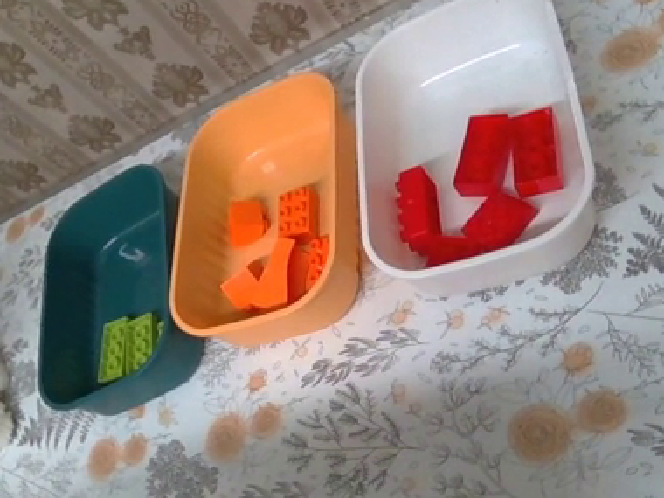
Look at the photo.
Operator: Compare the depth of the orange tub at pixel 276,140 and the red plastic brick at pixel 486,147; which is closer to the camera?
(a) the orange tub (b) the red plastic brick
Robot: b
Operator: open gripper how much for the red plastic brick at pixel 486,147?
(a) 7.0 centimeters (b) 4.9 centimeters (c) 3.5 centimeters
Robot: c
